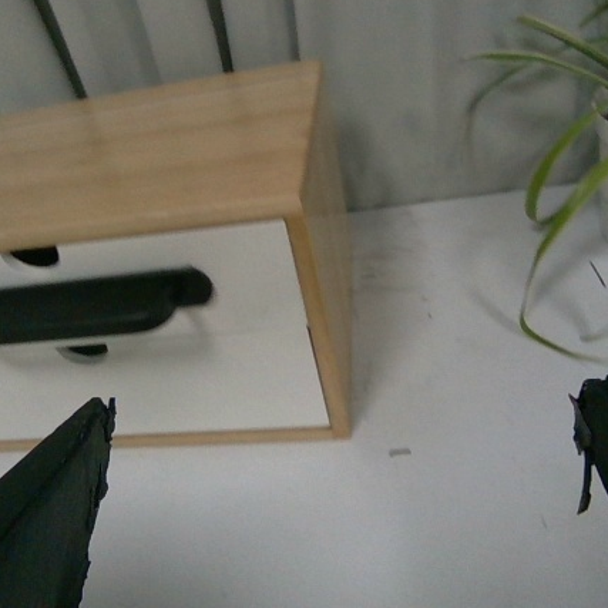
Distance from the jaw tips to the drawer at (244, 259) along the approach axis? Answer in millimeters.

198 millimeters.

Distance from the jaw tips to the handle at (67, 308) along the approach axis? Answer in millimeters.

197 millimeters.

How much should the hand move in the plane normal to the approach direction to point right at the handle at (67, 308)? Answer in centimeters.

Go 12.7 centimeters left and 11.2 centimeters down.

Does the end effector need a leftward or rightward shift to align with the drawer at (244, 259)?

Left, I think.

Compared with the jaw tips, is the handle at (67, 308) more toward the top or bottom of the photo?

The handle at (67, 308) is closer to the top edge than the jaw tips.

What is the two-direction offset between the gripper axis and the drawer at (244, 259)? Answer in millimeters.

The gripper should go 24 millimeters left and 80 millimeters down.

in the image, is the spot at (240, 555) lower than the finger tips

Yes.

